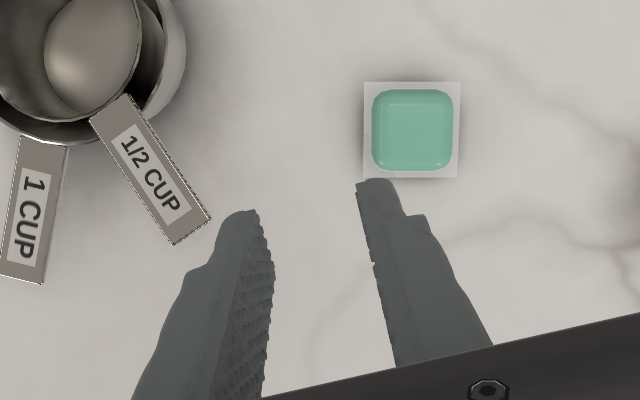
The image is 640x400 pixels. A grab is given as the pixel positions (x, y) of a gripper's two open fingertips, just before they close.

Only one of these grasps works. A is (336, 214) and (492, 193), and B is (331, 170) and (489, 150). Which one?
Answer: B

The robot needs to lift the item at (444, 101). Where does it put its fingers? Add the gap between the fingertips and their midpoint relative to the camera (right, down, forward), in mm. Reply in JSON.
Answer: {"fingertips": [[339, 130], [480, 129]], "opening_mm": 67, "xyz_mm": [42, -33, 272]}

